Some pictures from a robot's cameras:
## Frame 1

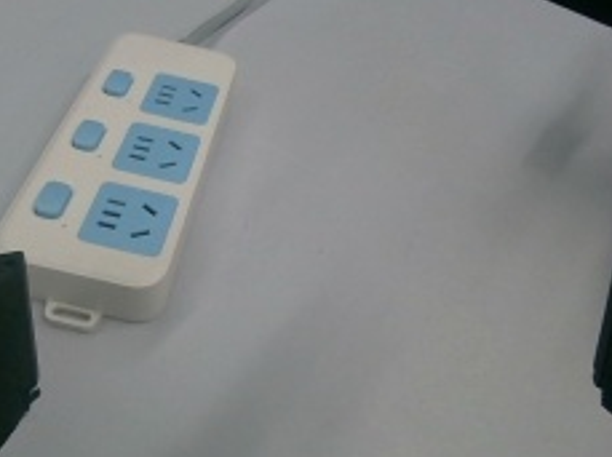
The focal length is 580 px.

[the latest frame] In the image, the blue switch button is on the left.
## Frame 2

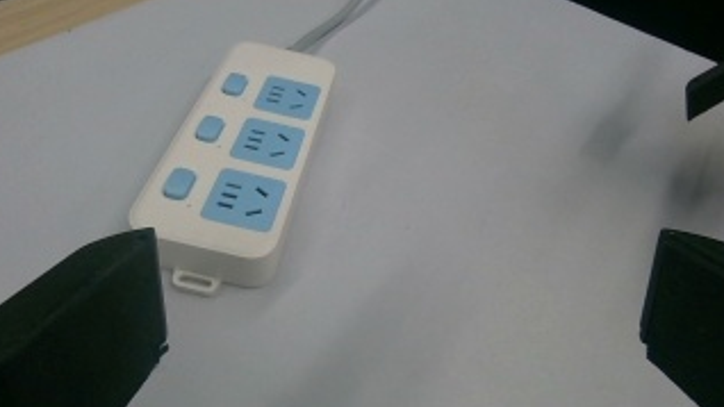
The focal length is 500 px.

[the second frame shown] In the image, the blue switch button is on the left.
